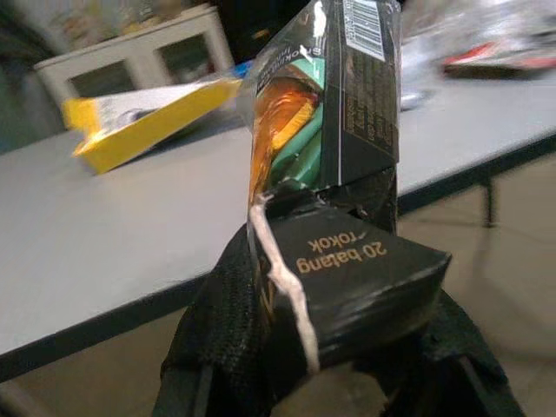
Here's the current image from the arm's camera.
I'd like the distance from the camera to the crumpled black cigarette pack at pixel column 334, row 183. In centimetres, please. About 7.3 centimetres
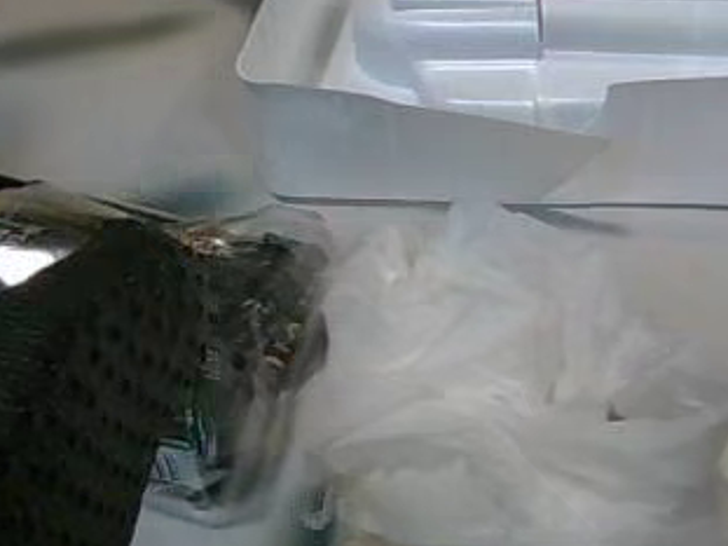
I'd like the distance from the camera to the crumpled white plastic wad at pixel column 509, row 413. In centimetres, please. About 11.2 centimetres
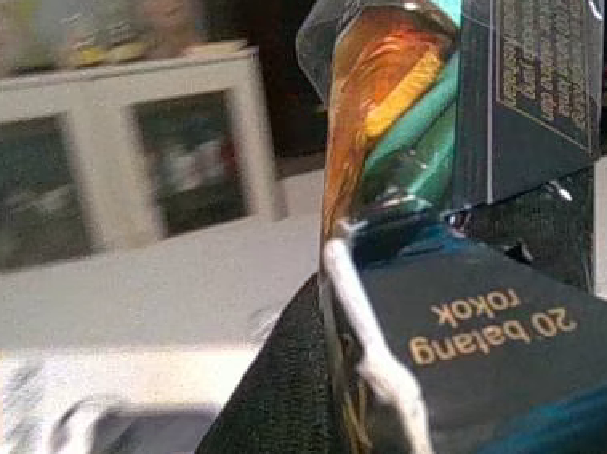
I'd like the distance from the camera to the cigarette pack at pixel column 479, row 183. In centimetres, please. About 6.9 centimetres
